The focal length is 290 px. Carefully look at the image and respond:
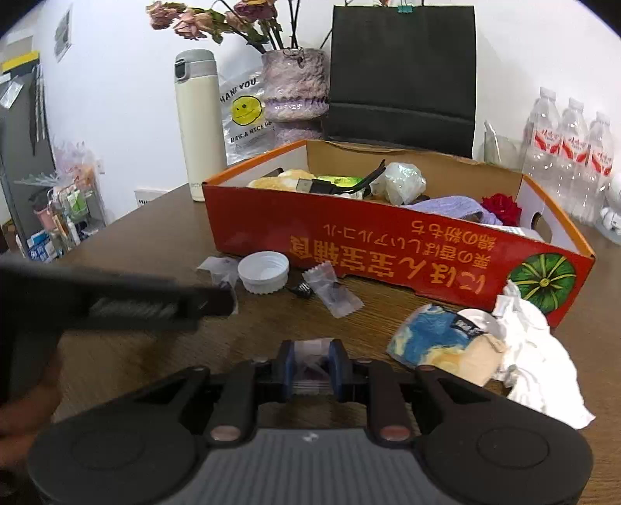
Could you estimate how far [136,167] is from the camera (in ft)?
3.269

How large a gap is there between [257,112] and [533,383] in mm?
660

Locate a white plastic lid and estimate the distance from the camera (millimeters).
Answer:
(264, 272), 223 millimeters

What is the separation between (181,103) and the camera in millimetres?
314

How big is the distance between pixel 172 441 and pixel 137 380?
0.465ft

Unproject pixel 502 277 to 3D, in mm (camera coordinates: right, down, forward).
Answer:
(135, -2, 172)

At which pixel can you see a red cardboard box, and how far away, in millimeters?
(388, 249), 200 millimeters

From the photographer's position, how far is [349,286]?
0.747ft

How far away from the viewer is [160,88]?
2.331 feet

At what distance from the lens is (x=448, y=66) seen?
0.309 meters

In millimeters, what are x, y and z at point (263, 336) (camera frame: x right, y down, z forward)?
(-32, 38, 190)

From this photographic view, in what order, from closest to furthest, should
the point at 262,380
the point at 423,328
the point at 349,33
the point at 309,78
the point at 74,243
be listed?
1. the point at 262,380
2. the point at 423,328
3. the point at 349,33
4. the point at 309,78
5. the point at 74,243

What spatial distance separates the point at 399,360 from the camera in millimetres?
161

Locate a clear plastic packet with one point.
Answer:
(313, 365)

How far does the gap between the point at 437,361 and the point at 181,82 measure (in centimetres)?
42.1

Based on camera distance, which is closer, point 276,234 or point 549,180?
point 276,234

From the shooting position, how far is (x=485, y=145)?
16.24 inches

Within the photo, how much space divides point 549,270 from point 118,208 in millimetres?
1672

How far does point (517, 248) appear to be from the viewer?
0.155m

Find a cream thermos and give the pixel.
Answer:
(198, 124)

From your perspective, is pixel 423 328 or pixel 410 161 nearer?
pixel 423 328
